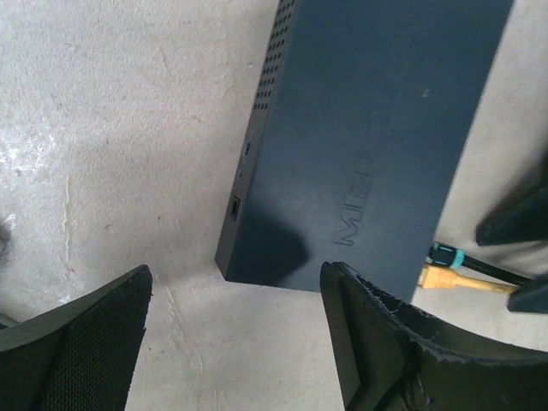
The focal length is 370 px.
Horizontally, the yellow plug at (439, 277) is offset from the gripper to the right.
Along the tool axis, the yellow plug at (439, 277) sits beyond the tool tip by 0.023 m.
